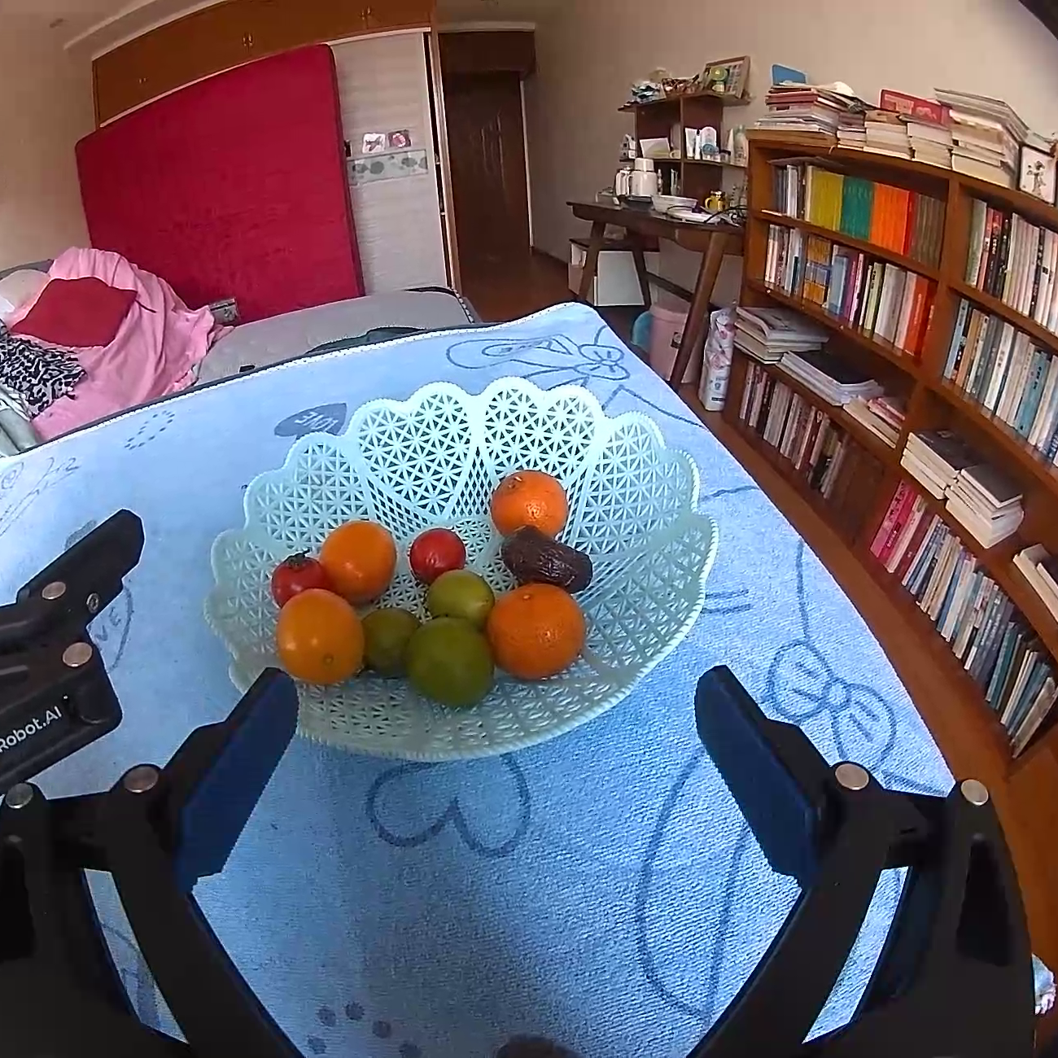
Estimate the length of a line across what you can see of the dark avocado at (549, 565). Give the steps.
Physical size ≈ 4.1 cm
Opposite edges: (502, 543), (589, 585)
Apparent size = √((589 − 502)² + (585 − 543)²) = 97 px
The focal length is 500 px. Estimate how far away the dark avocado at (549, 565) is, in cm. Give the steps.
Depth = focal length × physical size / apparent size = 500 × 4.1 / 97 = 21.1 cm
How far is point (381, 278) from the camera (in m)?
2.92
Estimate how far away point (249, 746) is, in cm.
8.4
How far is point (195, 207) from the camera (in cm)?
210.8
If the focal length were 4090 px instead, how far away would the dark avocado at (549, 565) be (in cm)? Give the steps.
Depth = focal length × physical size / apparent size = 4090 × 4.1 / 97 = 172.9 cm
